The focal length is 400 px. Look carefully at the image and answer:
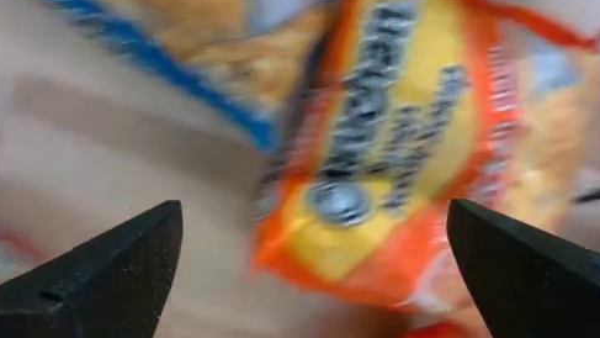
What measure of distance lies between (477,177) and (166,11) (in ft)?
0.39

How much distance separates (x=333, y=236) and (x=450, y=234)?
4.3 centimetres

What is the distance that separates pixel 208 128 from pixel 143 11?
53 millimetres

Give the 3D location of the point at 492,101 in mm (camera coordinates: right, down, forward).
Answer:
(66, -23, 141)

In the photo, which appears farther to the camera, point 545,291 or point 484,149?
point 484,149

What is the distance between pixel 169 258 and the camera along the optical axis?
97 mm

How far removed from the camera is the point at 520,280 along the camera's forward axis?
0.272 feet

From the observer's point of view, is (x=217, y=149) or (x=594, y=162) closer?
(x=217, y=149)

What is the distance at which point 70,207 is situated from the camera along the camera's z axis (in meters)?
0.16

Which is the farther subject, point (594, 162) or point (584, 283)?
point (594, 162)

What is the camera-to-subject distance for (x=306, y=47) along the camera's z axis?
13.6cm

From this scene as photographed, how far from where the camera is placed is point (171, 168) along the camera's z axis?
6.48 inches

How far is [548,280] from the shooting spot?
0.08 m

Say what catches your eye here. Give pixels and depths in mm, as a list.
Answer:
- orange packet (413, 143): 142 mm

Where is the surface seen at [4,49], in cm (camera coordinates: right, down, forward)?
(-11.7, -4.7, 15.2)

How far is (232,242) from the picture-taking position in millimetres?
171

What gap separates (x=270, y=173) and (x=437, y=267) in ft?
0.24

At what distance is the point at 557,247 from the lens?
0.261 ft
